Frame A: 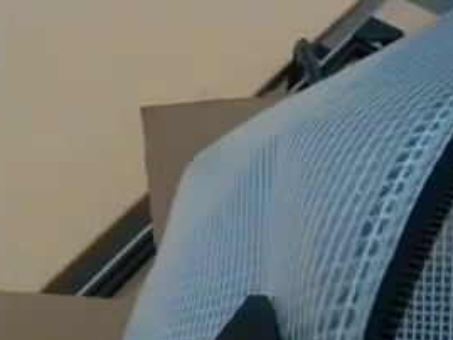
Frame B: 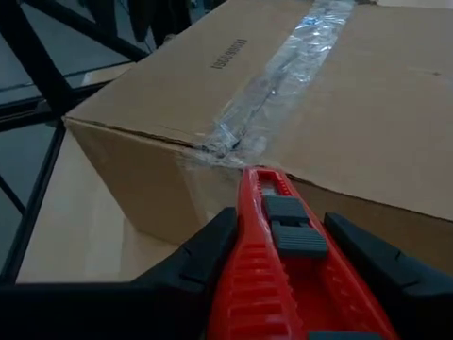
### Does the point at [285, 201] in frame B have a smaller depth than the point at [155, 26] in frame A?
Yep.

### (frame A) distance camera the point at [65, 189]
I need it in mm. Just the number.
706

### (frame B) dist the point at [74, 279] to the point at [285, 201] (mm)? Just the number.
329

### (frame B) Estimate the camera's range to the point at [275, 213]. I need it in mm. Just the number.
90

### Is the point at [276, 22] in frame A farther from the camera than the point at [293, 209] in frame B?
Yep.

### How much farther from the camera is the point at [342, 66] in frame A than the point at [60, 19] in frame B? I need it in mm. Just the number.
356

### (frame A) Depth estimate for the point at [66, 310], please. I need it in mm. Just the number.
370

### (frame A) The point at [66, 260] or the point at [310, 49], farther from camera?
point at [310, 49]

